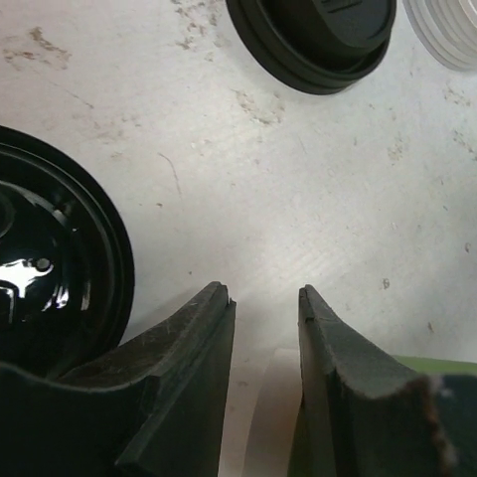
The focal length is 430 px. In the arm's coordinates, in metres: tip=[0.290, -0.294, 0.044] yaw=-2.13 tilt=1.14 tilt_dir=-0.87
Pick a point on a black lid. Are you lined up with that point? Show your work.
Black lid: at (315, 40)
Spot straight below the gripper: (217, 295)
Gap right in the picture ~ 0.029 m
Gap up in the picture ~ 0.112 m
Picture right, in the arm's axes = (cos(yaw), sin(yaw)) = (cos(-2.13), sin(-2.13)) = (-0.531, -0.848)
Picture up, in the arm's axes = (-sin(yaw), cos(yaw)) = (0.848, -0.531)
Move = gap right * picture right + gap up * picture up = 0.029 * (-0.531, -0.848) + 0.112 * (0.848, -0.531) = (0.080, -0.084) m
New position = tip + move = (0.290, -0.294) + (0.080, -0.084) = (0.370, -0.378) m
Distance to move = sqrt(0.080**2 + (-0.084)**2) = 0.116 m
Lined up (within 0.02 m)? 0.116 >= 0.02, so no
